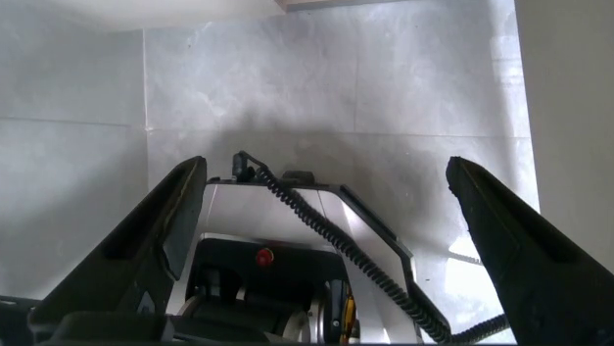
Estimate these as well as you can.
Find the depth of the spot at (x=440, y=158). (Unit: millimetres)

Around 648 mm.

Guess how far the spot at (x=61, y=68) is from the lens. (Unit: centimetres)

Around 62.8 cm.

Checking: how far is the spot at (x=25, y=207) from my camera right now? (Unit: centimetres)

Around 58.8 cm.

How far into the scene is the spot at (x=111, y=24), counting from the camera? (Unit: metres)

Around 0.653 m.

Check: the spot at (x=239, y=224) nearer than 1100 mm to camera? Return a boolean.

True

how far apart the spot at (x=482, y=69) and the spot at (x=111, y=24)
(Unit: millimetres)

Around 744 mm.

